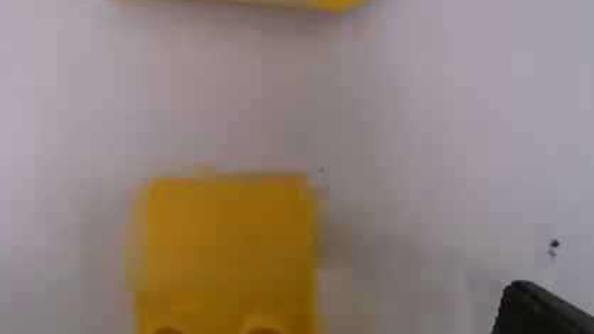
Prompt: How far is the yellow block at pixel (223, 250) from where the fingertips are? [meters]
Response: 0.011 metres

